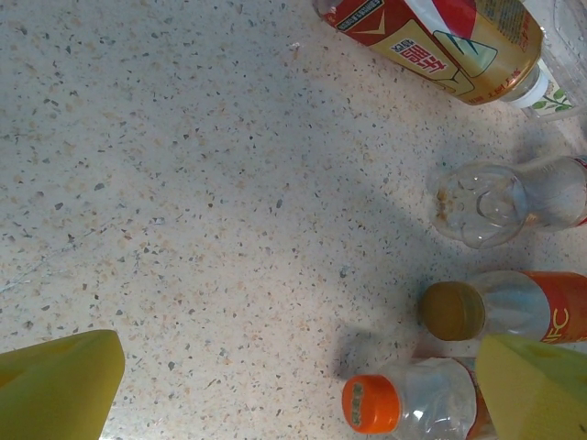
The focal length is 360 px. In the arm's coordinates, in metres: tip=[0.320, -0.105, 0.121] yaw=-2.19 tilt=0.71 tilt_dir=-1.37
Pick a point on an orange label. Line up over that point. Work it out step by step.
Orange label: at (563, 288)
Spot straight below the gripper: (193, 288)
Offset right in the image ≈ 0.261 m
Offset up in the image ≈ -0.013 m
Image right, in the arm's axes = (cos(yaw), sin(yaw)) = (cos(-2.19), sin(-2.19)) = (-0.580, -0.814)
Image up, in the arm's axes = (-sin(yaw), cos(yaw)) = (0.814, -0.580)
Move = offset right × image right + offset up × image up = 0.261 × (-0.580, -0.814) + (-0.013) × (0.814, -0.580) = (-0.162, -0.205) m
Goal = tip + move = (0.320, -0.105) + (-0.162, -0.205) = (0.158, -0.310) m
Distance to move = √((-0.162)² + (-0.205)²) = 0.261 m
Already lined up (within 0.02 m)? 0.261 ≥ 0.02, so no
